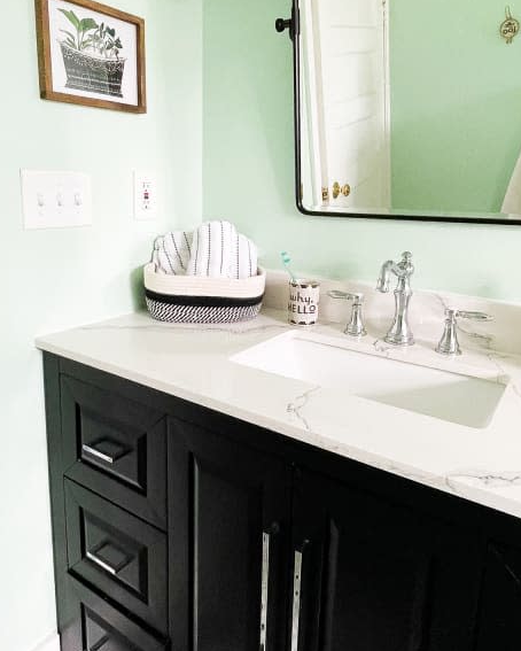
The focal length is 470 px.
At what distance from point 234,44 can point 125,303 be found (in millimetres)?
772

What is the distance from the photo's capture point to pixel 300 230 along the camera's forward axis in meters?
1.23

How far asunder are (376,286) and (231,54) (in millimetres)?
747

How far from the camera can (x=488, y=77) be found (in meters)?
0.91

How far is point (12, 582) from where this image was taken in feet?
3.70

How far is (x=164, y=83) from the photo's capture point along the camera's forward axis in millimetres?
1141

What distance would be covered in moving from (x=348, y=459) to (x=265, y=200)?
78 cm

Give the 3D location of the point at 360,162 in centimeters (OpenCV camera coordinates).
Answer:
(24, -40, 109)

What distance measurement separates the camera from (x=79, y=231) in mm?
1043

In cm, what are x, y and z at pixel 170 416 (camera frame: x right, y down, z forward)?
(-16, 15, 87)

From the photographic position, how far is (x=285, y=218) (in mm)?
1248

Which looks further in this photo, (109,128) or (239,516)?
(109,128)

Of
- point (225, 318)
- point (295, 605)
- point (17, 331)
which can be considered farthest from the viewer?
point (225, 318)

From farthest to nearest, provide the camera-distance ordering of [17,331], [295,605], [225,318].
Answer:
[225,318], [17,331], [295,605]

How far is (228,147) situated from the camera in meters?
1.27

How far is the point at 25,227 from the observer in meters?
0.93

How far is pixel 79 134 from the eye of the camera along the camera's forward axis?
0.97 meters

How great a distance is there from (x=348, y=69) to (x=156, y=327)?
30.4 inches

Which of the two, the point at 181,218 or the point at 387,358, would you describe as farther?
the point at 181,218

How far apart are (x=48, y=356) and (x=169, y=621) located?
22.4 inches

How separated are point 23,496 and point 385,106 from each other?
1208 millimetres

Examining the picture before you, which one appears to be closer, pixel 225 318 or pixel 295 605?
pixel 295 605

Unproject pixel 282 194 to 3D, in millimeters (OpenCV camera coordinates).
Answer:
(59, -364, 1230)
